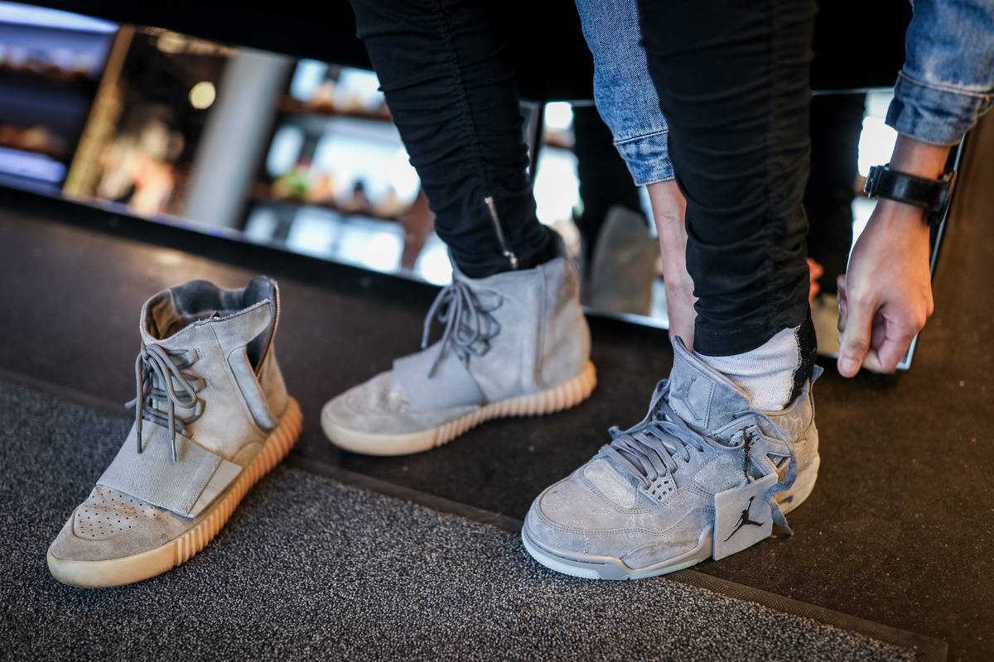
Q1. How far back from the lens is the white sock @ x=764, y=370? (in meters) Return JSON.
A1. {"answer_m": 0.836}

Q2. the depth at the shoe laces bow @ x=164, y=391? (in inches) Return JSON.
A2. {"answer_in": 35.3}

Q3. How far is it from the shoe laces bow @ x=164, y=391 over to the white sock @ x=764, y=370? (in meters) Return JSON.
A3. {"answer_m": 0.496}

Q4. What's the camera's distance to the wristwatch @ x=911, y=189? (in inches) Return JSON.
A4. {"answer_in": 31.0}

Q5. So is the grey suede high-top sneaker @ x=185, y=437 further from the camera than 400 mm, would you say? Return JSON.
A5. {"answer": true}

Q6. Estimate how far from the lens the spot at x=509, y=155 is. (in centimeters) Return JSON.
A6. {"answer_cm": 97.4}

